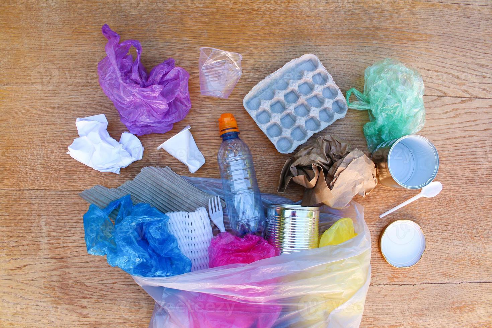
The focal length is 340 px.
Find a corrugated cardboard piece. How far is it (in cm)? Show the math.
Pixel: (152, 191)
Edges: (78, 193), (223, 204)
Size in pixels = sqrt((223 - 78)^2 + (204 - 193)^2) = 145 px
Physical size ≈ 23.1 cm
Distance from the camera = focal length * physical size / size in pixels = 340 * 23.1 / 145 = 54.2 cm
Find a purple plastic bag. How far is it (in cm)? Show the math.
Pixel: (143, 88)
Edges: (102, 27), (176, 121)
Size in pixels = sqrt((176 - 102)^2 + (121 - 27)^2) = 120 px
Physical size ≈ 18.7 cm
Distance from the camera = focal length * physical size / size in pixels = 340 * 18.7 / 120 = 53.0 cm
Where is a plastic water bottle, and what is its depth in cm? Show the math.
Pixel: (239, 181)
Edges: (225, 114), (251, 233)
Size in pixels = sqrt((251 - 225)^2 + (233 - 114)^2) = 122 px
Physical size ≈ 19.8 cm
Distance from the camera = focal length * physical size / size in pixels = 340 * 19.8 / 122 = 55.2 cm
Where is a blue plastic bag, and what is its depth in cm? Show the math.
Pixel: (135, 239)
Edges: (84, 214), (191, 268)
Size in pixels = sqrt((191 - 84)^2 + (268 - 214)^2) = 120 px
Physical size ≈ 16.9 cm
Distance from the camera = focal length * physical size / size in pixels = 340 * 16.9 / 120 = 47.9 cm
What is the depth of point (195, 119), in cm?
56.8
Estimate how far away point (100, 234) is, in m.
0.482
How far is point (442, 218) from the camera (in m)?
0.580
